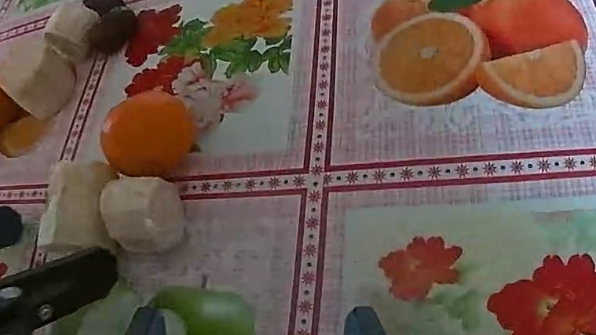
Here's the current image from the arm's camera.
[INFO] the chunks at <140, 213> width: 30 mm.
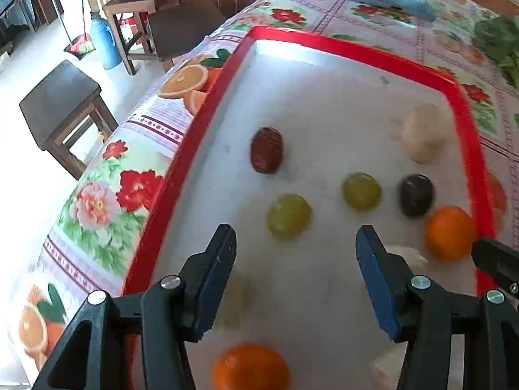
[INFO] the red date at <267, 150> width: 21 mm.
